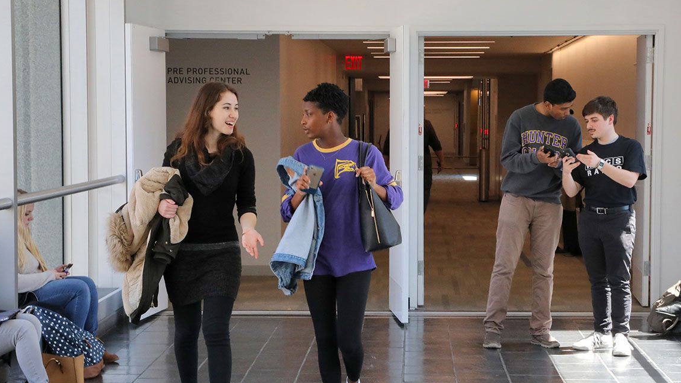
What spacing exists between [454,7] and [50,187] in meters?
3.38

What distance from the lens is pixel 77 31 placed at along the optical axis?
7611 millimetres

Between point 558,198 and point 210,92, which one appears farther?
point 558,198

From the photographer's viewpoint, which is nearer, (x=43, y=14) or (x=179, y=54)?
(x=43, y=14)

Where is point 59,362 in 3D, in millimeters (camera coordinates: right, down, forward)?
(-1430, 871, 5033)

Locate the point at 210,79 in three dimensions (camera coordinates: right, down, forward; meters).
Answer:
(-1.31, -1.14, 10.02)

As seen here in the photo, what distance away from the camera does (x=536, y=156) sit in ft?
19.9

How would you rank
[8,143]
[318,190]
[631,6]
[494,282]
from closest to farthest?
[318,190] < [8,143] < [494,282] < [631,6]

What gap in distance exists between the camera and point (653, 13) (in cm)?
769

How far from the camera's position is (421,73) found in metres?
7.85

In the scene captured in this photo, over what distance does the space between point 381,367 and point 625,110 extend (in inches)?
224

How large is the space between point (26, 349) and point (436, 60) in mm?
14581

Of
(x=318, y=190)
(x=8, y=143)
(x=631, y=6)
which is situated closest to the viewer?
(x=318, y=190)

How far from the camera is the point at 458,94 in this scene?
1624 inches

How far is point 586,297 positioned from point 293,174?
4.95 m

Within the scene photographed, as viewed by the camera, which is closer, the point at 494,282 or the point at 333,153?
the point at 333,153

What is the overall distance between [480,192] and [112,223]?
694 inches

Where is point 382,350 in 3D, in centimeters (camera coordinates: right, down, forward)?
(27, 104, 639)

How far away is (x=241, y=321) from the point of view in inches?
298

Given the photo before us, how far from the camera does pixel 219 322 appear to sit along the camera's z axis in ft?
14.2

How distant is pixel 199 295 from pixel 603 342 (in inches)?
121

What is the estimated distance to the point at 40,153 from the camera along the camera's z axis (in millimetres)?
7233

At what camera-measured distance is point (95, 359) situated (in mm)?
5675
